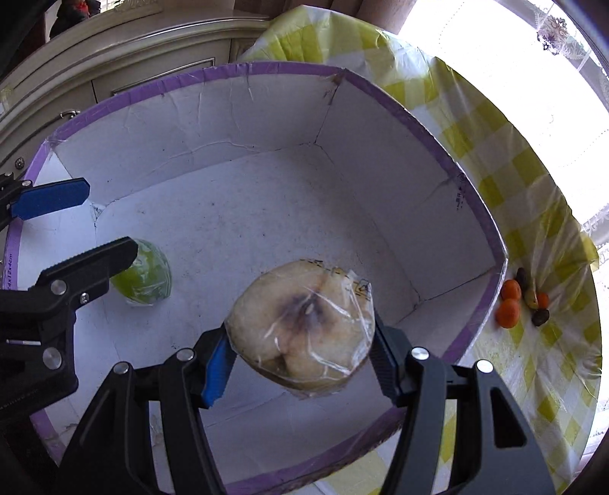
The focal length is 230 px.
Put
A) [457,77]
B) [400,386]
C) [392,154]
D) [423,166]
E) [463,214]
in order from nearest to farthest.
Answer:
[400,386] < [463,214] < [423,166] < [392,154] < [457,77]

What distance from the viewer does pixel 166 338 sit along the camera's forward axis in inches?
6.32

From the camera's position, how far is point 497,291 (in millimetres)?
110

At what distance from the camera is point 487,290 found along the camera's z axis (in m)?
0.12

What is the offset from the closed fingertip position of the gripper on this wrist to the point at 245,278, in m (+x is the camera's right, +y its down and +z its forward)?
(-0.052, -0.013, 0.070)

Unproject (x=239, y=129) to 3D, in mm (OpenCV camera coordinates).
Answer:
(-68, -128, 218)

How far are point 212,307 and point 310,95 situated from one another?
230 millimetres

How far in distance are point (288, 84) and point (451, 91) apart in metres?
0.32

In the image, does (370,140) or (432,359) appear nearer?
(432,359)

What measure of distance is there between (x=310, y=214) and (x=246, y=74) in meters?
0.16

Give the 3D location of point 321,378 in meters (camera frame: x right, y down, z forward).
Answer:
(0.007, 0.046, 0.077)

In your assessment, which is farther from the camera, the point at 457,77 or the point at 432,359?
the point at 457,77

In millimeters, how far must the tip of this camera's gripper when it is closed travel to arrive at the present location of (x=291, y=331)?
42

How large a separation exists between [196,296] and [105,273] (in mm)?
112

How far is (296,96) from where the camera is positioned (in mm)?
206

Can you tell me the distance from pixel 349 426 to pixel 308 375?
40 millimetres

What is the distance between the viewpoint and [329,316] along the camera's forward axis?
0.304ft

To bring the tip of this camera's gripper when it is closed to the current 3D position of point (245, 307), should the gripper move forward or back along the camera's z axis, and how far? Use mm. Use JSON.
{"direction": "back", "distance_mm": 32}

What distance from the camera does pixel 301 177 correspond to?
25.9 centimetres

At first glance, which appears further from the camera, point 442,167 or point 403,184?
point 403,184

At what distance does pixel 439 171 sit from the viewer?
0.17 metres

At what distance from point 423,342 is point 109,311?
25.2 cm

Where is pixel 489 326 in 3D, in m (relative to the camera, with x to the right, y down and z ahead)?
(0.266, 0.108, 0.245)

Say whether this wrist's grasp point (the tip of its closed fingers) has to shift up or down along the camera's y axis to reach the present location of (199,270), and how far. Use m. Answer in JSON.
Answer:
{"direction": "up", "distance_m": 0.020}

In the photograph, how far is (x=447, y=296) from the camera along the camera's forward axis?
0.18m

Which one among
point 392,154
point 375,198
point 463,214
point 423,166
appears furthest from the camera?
point 375,198

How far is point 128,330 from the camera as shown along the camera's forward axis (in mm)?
153
